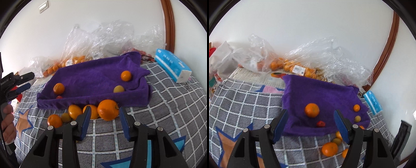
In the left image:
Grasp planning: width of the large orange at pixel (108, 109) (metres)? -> The breadth of the large orange at pixel (108, 109) is about 0.04 metres.
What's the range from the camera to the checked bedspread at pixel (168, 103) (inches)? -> In this image, the depth of the checked bedspread at pixel (168, 103) is roughly 6 inches.
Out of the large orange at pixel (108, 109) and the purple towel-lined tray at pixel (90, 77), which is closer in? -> Comparing the large orange at pixel (108, 109) with the purple towel-lined tray at pixel (90, 77), the nearer to the camera is the large orange.
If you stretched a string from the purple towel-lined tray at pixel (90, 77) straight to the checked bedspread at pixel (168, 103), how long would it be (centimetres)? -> The distance of the purple towel-lined tray at pixel (90, 77) from the checked bedspread at pixel (168, 103) is about 26 centimetres.
